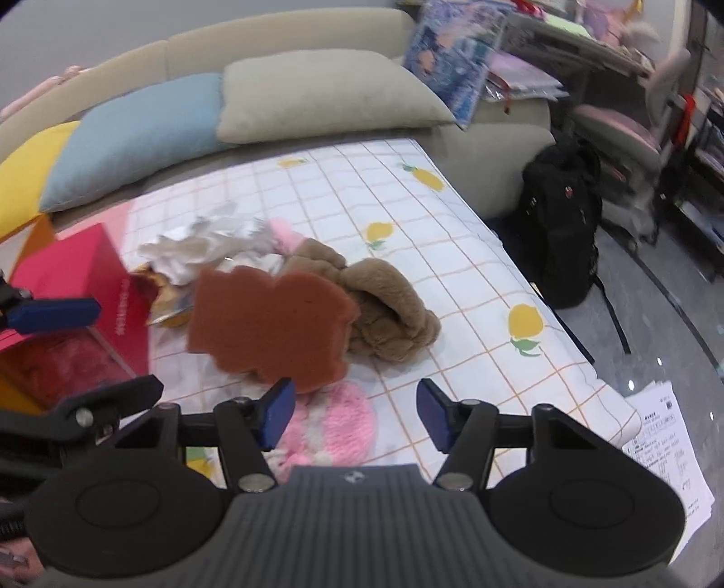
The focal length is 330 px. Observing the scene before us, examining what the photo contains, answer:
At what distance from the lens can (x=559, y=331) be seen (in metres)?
0.292

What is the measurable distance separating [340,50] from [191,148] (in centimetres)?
48.1

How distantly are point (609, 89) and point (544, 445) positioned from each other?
6.840 feet

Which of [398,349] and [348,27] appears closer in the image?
[398,349]

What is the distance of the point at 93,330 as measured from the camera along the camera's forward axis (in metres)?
0.187

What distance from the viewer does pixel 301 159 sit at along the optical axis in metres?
0.512

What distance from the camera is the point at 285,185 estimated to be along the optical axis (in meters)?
0.460

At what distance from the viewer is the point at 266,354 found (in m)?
0.211

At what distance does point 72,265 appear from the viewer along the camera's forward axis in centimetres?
19.5

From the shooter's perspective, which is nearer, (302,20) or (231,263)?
(231,263)

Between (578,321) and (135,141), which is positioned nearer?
(135,141)

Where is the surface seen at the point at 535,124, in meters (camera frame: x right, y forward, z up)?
(0.483, 0.727, 0.484)

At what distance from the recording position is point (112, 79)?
0.768 metres

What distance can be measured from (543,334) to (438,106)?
0.504m

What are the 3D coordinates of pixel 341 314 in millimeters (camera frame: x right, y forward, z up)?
(-9, 198, -6)

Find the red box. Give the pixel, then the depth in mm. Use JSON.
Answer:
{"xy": [76, 289], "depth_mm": 179}

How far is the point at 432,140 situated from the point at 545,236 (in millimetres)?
331

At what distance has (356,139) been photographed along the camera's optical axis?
58.3 centimetres
